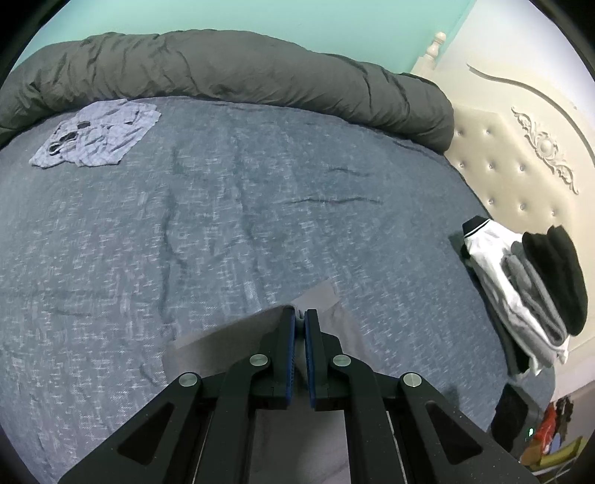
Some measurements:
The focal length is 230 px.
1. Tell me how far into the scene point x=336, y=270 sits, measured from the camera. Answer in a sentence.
Relative to the camera, point x=336, y=270 sits at a depth of 30.2cm.
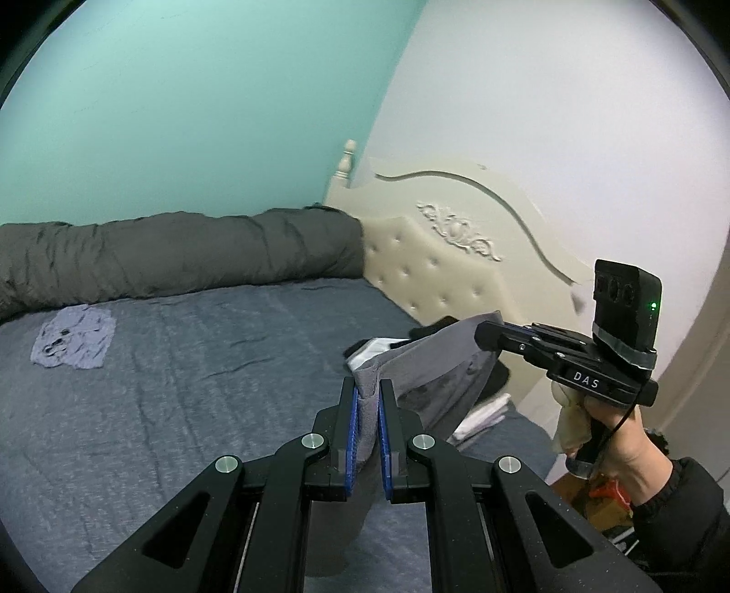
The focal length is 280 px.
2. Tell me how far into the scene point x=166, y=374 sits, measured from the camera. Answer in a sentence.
Relative to the camera, point x=166, y=374 sits at a depth of 55.0cm.
